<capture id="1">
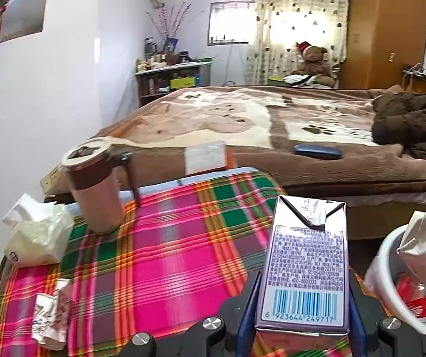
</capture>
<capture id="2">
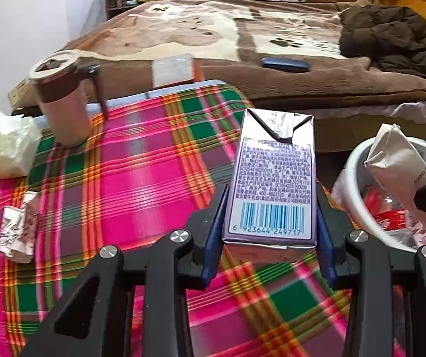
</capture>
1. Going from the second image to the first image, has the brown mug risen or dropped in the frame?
dropped
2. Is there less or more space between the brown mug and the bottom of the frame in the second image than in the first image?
more
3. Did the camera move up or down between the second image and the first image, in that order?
up
